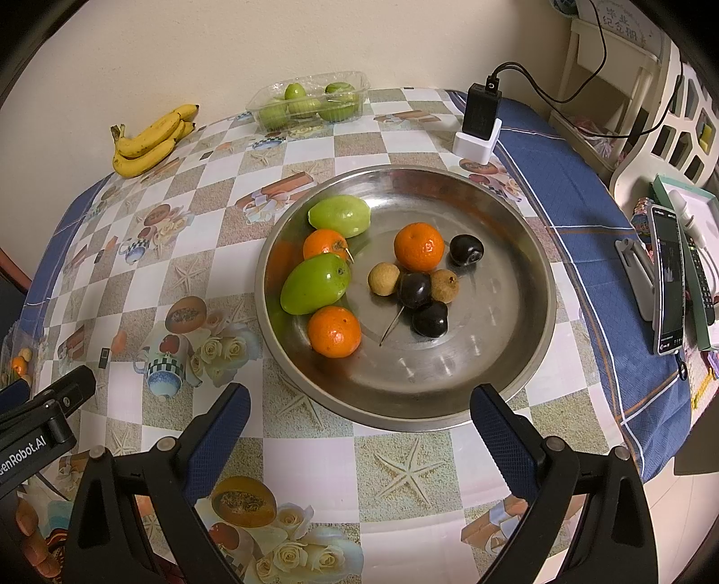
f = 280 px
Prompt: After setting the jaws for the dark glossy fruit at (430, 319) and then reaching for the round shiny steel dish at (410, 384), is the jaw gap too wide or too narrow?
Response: Too narrow

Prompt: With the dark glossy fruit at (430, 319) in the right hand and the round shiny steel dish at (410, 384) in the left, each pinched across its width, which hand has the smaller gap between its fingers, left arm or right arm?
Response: Right arm

